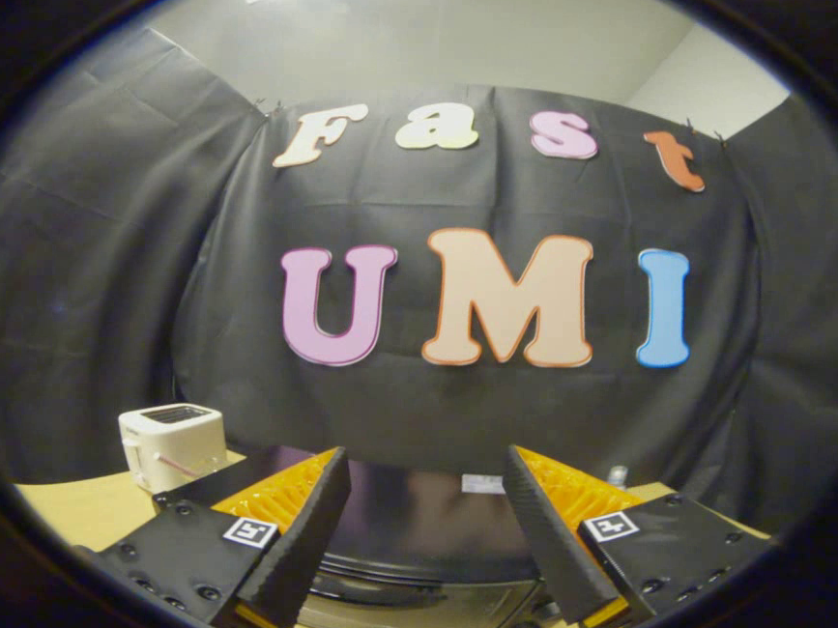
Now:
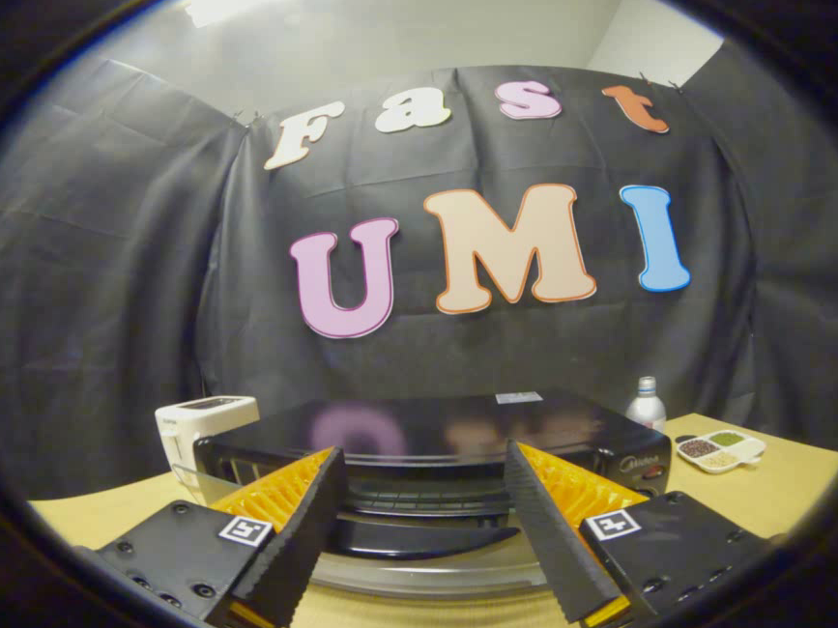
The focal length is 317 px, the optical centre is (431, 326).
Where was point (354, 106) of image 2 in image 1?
[378, 112]
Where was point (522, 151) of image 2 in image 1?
[545, 193]
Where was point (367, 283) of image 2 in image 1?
[355, 312]
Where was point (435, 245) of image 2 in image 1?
[432, 286]
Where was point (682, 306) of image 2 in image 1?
[673, 384]
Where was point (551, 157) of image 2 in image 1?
[574, 205]
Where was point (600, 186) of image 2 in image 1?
[620, 246]
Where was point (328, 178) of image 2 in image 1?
[334, 188]
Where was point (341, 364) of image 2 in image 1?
[316, 390]
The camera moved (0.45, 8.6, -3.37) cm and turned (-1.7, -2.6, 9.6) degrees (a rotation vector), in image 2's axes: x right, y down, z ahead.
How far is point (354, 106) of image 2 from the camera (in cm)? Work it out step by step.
Same point in image 1: (378, 112)
Lens distortion: too large to triangulate
Estimated depth ≈ 76.5 cm
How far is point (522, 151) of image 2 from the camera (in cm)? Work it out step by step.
Same point in image 1: (545, 193)
Lens distortion: too large to triangulate
Estimated depth ≈ 64.5 cm
